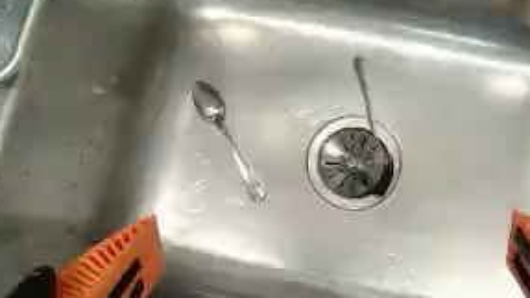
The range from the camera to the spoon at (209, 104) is 53.0 cm.
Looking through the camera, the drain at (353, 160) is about 53.7 cm away.
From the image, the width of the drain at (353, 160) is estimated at 11.0 cm.
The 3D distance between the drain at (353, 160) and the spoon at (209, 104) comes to 18.6 cm.
